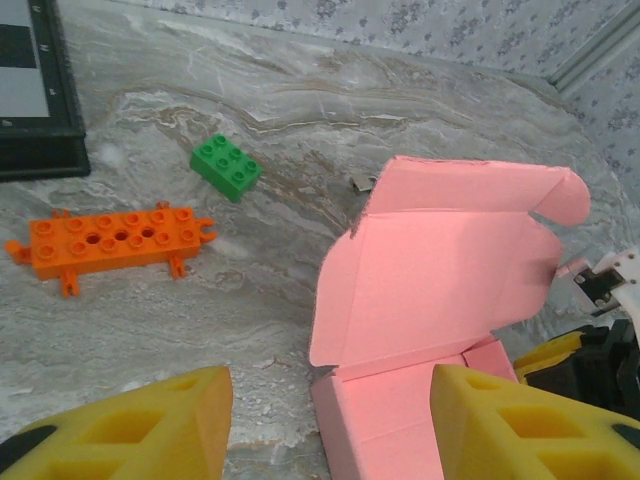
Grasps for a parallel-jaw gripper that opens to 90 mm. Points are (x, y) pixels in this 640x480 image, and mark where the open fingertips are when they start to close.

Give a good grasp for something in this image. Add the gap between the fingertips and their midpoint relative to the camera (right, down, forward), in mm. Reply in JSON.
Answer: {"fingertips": [[189, 191], [255, 153]], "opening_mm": 72, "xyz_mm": [-83, -57, 323]}

